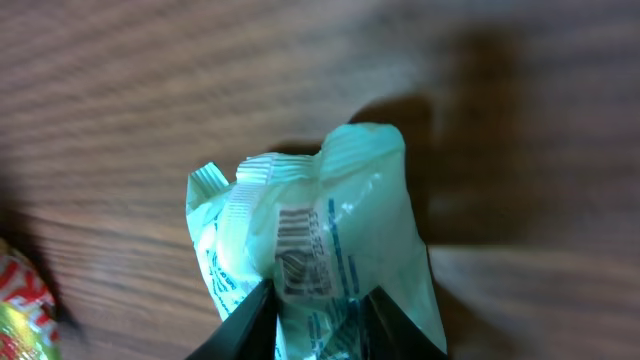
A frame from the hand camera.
Distance of the spot at <351, 118> from the lens?
3.8 inches.
Quick one: depth of the spot at <523, 117>?
3.2 inches.
Depth estimate for the spot at <483, 37>, please.
3.1 inches.
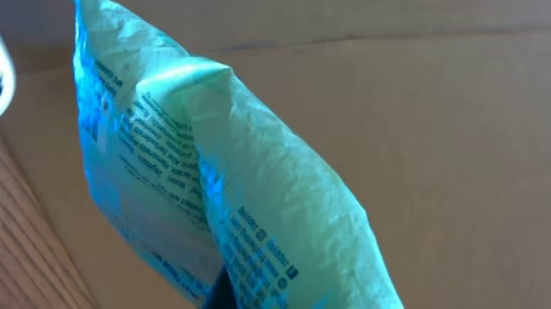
Distance of the spot at <547, 19> from the lens?
8.1 inches.
Quick one: depth of the spot at <158, 12>?
8.9 inches.
Depth estimate for the spot at <325, 296>, please.
2.6 inches.
